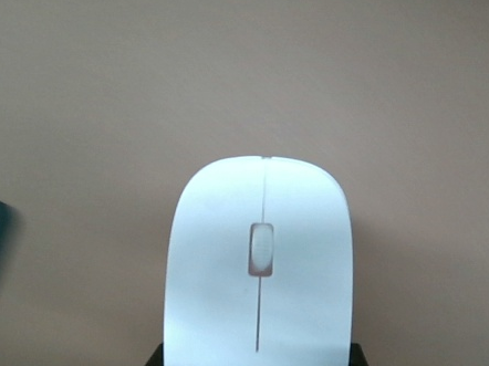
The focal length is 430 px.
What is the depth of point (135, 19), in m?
0.26
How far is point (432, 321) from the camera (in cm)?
26.9
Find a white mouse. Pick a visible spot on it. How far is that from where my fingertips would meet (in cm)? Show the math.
Where the fingertips would meet: pixel (258, 364), depth ≈ 16.4 cm
White mouse: pixel (258, 297), depth ≈ 12.8 cm
Ahead = object depth - fingertip depth = 12.8 - 16.4 = -3.6 cm
Right of the fingertips ≈ 0.2 cm
Down from the fingertips ≈ -3.4 cm
Total distance = sqrt(ahead^2 + right^2 + down^2) = sqrt((-3.6)^2 + 0.2^2 + (-3.4)^2) = 5.0 cm
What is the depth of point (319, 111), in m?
0.26
